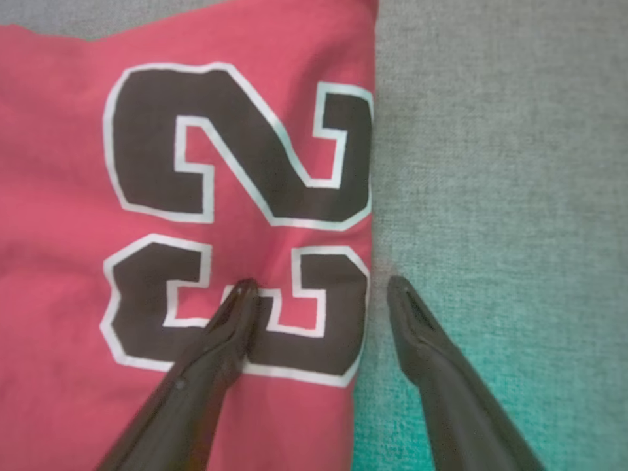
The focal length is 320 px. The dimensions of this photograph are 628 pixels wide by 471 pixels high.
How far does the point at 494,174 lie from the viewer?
0.10m

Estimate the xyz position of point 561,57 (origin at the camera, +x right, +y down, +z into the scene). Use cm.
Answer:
(8.3, -6.0, 10.8)

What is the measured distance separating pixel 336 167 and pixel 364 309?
0.04 metres

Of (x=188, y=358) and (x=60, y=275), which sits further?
(x=60, y=275)

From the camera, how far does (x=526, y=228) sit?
96mm

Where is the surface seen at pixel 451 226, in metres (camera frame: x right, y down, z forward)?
(0.043, -0.003, 0.101)

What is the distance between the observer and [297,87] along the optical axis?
0.299 ft

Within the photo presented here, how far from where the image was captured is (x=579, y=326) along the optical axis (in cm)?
8.8

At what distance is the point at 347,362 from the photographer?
0.290 ft

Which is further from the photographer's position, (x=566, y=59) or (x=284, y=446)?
(x=566, y=59)

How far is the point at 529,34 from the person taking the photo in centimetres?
11.2

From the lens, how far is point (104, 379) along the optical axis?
9.4 centimetres

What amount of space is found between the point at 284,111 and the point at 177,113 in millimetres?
29

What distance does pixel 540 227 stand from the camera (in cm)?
9.6

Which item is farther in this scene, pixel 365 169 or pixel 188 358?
pixel 365 169

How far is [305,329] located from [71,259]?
0.08 metres

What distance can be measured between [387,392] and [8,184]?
5.67 inches
